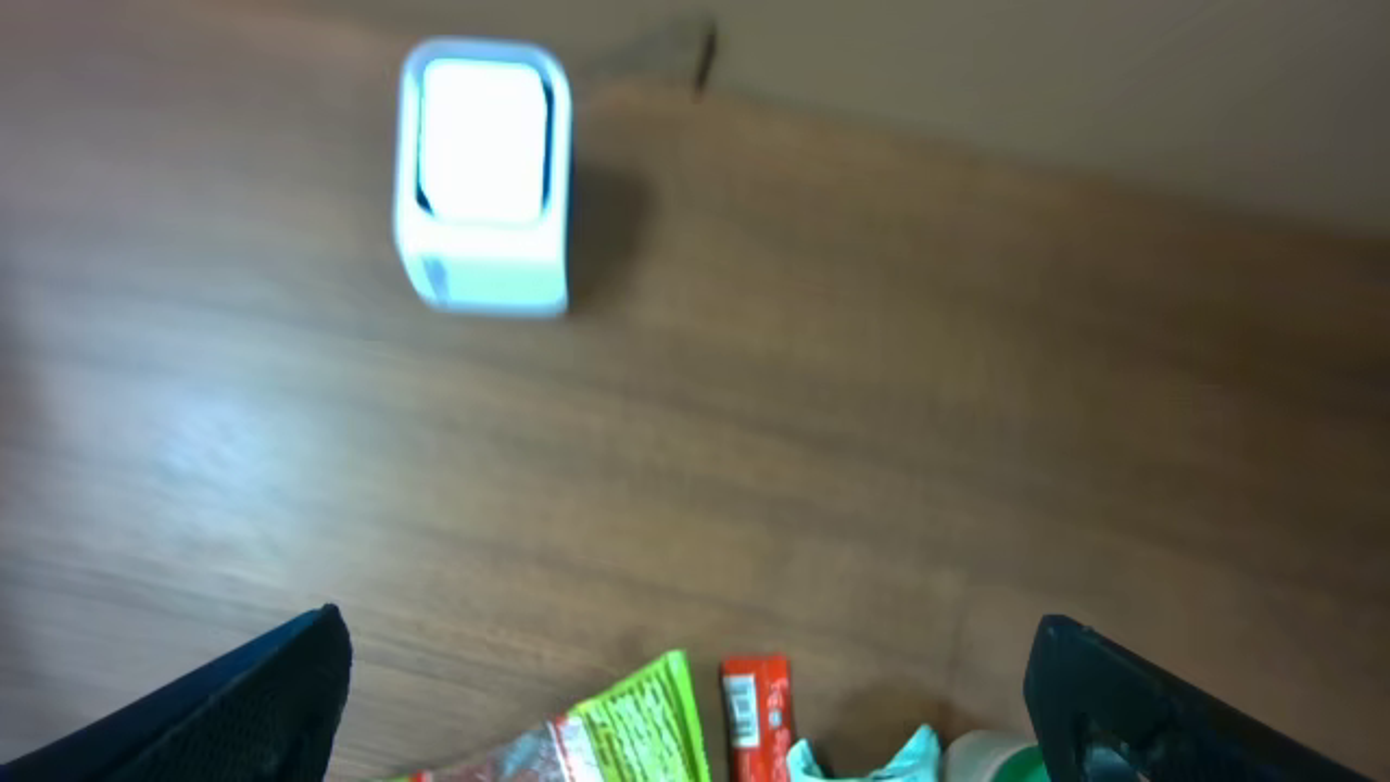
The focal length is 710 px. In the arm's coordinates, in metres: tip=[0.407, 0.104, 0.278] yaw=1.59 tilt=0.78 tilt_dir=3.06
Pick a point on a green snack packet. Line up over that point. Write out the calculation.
Green snack packet: pixel (624, 739)
Where the gripper would land: (632, 645)
Gap right in the picture ~ -0.003 m
Gap up in the picture ~ -0.042 m
Picture right, in the arm's axes = (cos(yaw), sin(yaw)) = (cos(1.59), sin(1.59)) = (-0.019, 1.000)
Picture up, in the arm's axes = (-sin(yaw), cos(yaw)) = (-1.000, -0.019)
Move = gap right * picture right + gap up * picture up = -0.003 * (-0.019, 1.000) + (-0.042) * (-1.000, -0.019) = (0.042, -0.002) m
New position = tip + move = (0.407, 0.104) + (0.042, -0.002) = (0.449, 0.102) m
Length of the move = sqrt(0.042**2 + (-0.002)**2) = 0.042 m
Lined up before moving (within 0.02 m)? 0.042 >= 0.02, so no
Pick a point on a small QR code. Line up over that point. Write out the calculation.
Small QR code: pixel (741, 687)
Where the gripper would land: (632, 645)
Gap right in the picture ~ 0.057 m
Gap up in the picture ~ -0.020 m
Picture right, in the arm's axes = (cos(yaw), sin(yaw)) = (cos(1.59), sin(1.59)) = (-0.019, 1.000)
Picture up, in the arm's axes = (-sin(yaw), cos(yaw)) = (-1.000, -0.019)
Move = gap right * picture right + gap up * picture up = 0.057 * (-0.019, 1.000) + (-0.020) * (-1.000, -0.019) = (0.019, 0.057) m
New position = tip + move = (0.407, 0.104) + (0.019, 0.057) = (0.426, 0.161) m
Length of the move = sqrt(0.019**2 + 0.057**2) = 0.060 m
Lined up before moving (within 0.02 m)? 0.060 >= 0.02, so no
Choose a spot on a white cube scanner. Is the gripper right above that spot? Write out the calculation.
White cube scanner: pixel (485, 87)
Where the gripper would land: (632, 645)
Gap right in the picture ~ -0.091 m
Gap up in the picture ~ 0.277 m
Picture right, in the arm's axes = (cos(yaw), sin(yaw)) = (cos(1.59), sin(1.59)) = (-0.019, 1.000)
Picture up, in the arm's axes = (-sin(yaw), cos(yaw)) = (-1.000, -0.019)
Move = gap right * picture right + gap up * picture up = -0.091 * (-0.019, 1.000) + 0.277 * (-1.000, -0.019) = (-0.275, -0.096) m
New position = tip + move = (0.407, 0.104) + (-0.275, -0.096) = (0.132, 0.008) m
Length of the move = sqrt((-0.275)**2 + (-0.096)**2) = 0.291 m
Lined up (within 0.02 m)? 0.291 >= 0.02, so no
